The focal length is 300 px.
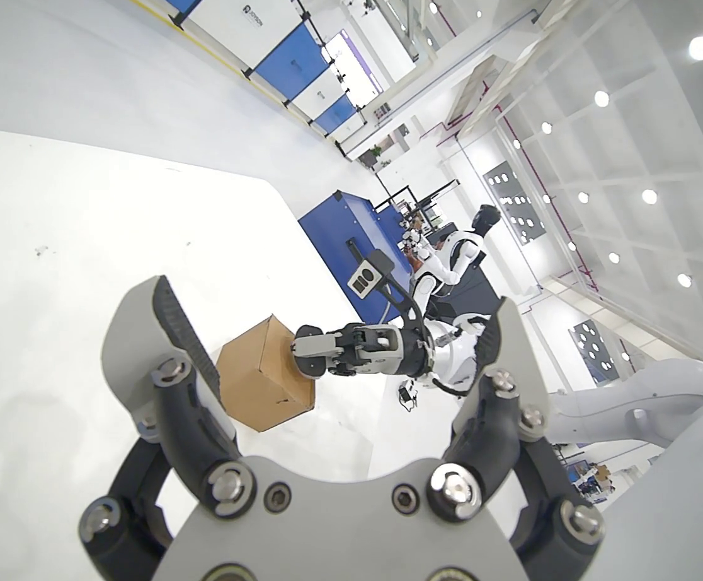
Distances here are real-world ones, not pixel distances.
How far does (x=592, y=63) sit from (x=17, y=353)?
586.8cm

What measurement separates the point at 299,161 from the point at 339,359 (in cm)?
414.7

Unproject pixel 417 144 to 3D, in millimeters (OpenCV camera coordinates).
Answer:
(1451, -3214, 6603)

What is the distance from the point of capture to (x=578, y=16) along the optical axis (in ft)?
11.650

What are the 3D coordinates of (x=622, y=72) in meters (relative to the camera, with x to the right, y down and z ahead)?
(3.341, -2.677, 3.462)

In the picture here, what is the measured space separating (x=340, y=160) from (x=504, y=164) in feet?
11.377

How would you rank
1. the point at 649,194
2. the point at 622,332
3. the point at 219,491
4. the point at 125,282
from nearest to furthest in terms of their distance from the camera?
the point at 219,491 < the point at 125,282 < the point at 649,194 < the point at 622,332

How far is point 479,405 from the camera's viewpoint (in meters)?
0.079

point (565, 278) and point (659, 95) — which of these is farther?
point (565, 278)

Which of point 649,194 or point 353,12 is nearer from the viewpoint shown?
point 649,194

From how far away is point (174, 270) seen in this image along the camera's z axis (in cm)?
35.8

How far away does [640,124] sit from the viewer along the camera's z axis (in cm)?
366.3

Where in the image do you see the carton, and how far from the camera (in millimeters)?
(263, 383), 291 millimeters

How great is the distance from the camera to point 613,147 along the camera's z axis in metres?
4.285

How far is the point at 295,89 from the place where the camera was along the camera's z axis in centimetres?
466.4

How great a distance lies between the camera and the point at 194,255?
403 mm

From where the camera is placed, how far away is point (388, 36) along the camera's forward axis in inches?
209.81

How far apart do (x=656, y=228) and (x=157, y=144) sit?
6.188 metres
